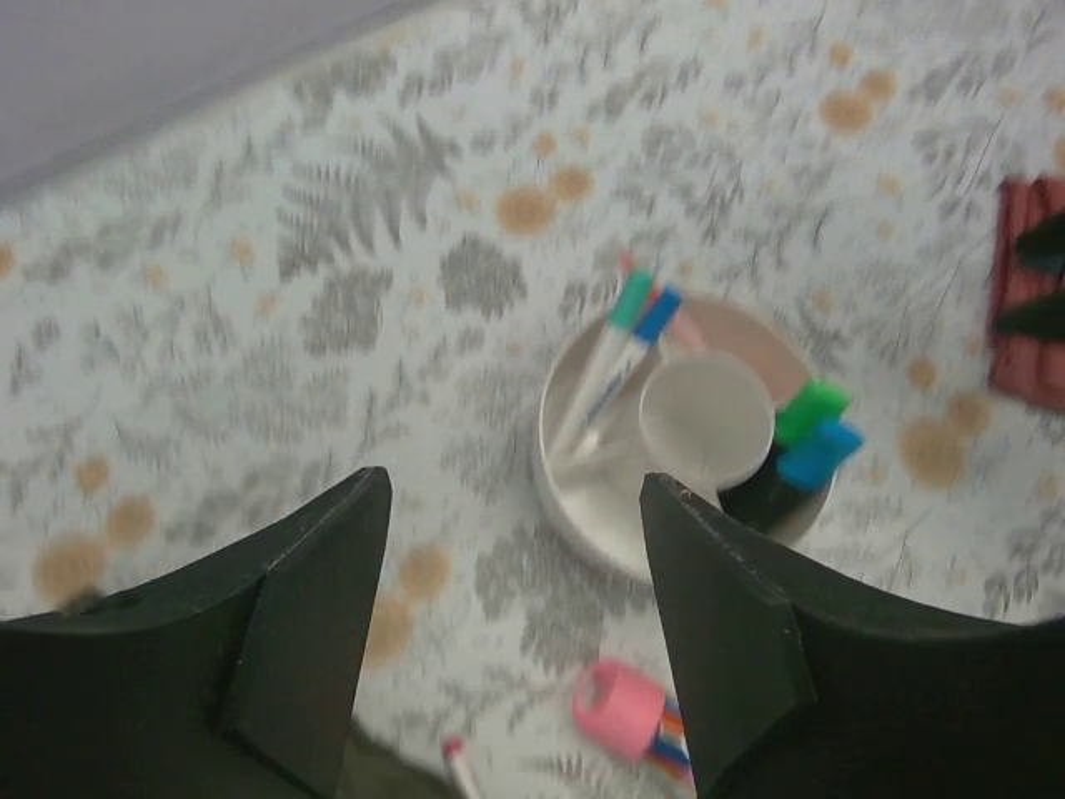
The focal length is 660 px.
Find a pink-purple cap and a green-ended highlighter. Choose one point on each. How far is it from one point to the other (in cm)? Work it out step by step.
Pink-purple cap: pixel (619, 703), depth ≈ 32.7 cm
Green-ended highlighter: pixel (626, 312), depth ≈ 32.5 cm
Offset across the image ≈ 19.6 cm
Depth offset = 32.7 - 32.5 = 0.2 cm
Total distance = √(offset across the image² + depth offset²) = √(19.6² + 0.2²) = 19.6 cm
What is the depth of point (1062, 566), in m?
0.40
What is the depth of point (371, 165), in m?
0.43
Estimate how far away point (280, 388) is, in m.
0.39
